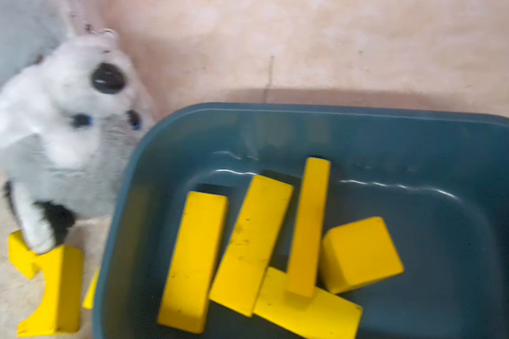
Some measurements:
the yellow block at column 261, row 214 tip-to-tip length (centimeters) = 9
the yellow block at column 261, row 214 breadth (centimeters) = 3
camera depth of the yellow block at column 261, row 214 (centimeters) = 22
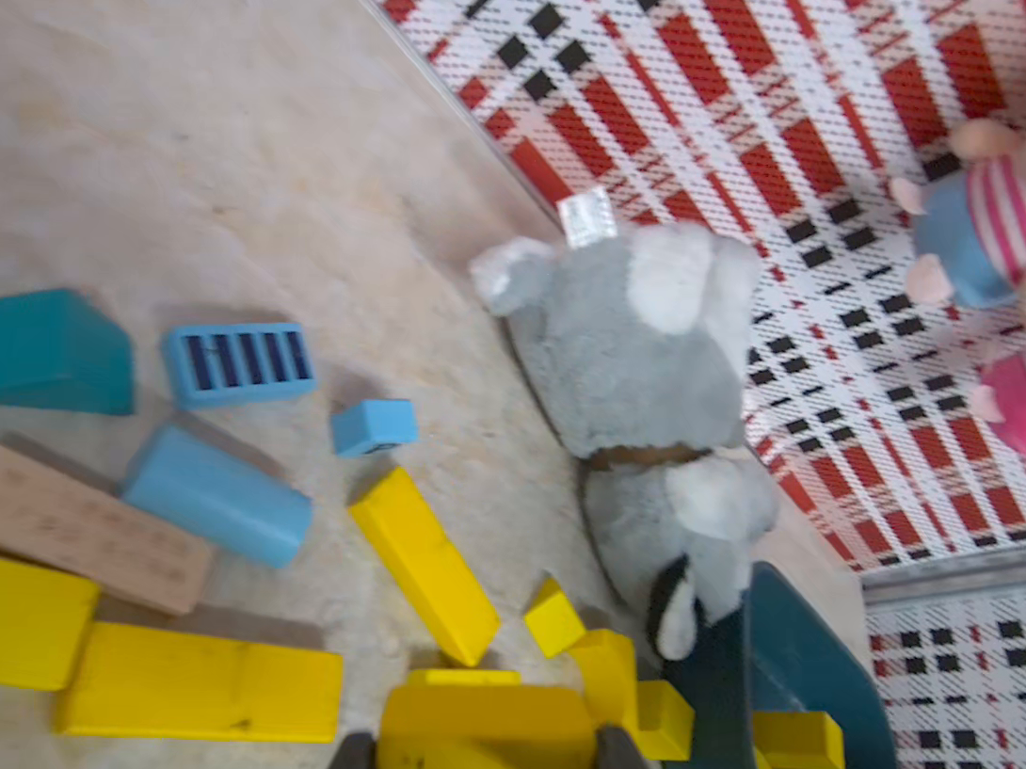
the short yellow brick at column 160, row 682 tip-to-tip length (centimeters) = 9
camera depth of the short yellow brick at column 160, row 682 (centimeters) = 20
